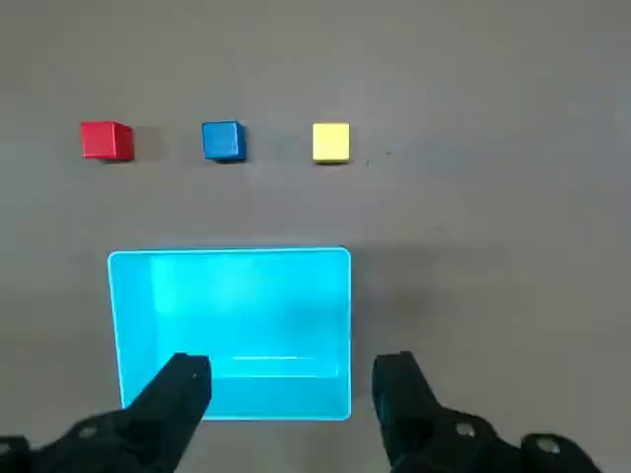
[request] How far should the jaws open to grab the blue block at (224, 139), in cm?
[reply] About 6.0 cm across.
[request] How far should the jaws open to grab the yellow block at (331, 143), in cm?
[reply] About 5.2 cm across.
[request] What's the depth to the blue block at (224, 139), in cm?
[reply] Roughly 52.3 cm.
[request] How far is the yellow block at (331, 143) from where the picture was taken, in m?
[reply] 0.521 m from the camera.
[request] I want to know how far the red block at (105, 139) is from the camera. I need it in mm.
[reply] It's about 528 mm away.
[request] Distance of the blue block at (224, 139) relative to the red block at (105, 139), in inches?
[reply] I get 6.6 in.
